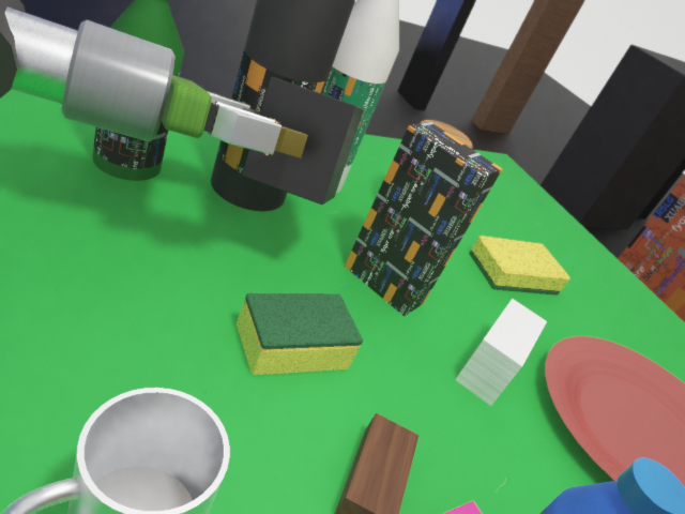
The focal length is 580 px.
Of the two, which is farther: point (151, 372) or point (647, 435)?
point (647, 435)

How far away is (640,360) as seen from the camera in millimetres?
645

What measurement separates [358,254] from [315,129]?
6.26 inches

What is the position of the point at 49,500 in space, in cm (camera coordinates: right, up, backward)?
(-13.6, -11.3, -27.1)

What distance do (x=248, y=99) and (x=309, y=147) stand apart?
0.121 metres

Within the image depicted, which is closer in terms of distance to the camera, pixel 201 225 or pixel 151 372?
pixel 151 372

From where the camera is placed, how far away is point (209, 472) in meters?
0.334

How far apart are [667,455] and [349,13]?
0.516 m

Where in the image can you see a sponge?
[518, 266]

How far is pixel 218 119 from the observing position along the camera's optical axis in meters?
0.422

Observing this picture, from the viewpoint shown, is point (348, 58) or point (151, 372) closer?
point (151, 372)

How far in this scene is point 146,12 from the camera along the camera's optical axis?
519 millimetres

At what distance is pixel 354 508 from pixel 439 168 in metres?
0.288

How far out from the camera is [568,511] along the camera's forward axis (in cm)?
30.6

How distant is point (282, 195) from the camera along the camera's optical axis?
64.9 cm

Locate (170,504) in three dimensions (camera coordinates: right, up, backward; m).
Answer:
(-0.104, -0.151, -0.353)

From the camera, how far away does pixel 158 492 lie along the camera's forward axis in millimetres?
357

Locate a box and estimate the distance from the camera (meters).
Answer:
[420, 215], 0.541 meters

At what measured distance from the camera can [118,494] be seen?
34.7 centimetres
